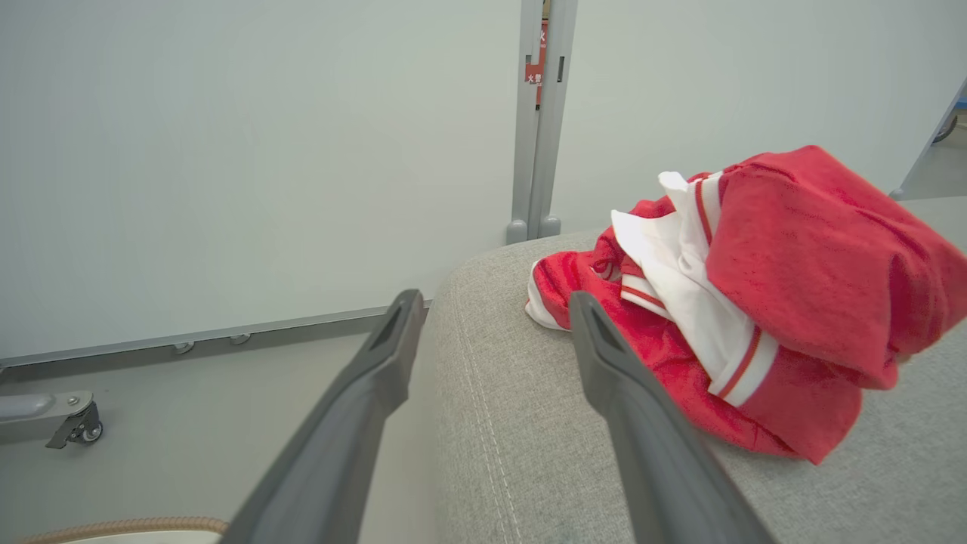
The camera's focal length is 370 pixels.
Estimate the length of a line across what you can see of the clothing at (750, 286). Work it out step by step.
Physical size: about 16.8 cm
Edge pixels: (638, 205), (890, 387)
Size in the image = sqrt((890 - 638)^2 + (387 - 205)^2) = 311 px
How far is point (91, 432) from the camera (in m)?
0.550
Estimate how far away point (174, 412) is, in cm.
60.9
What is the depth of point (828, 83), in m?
0.648
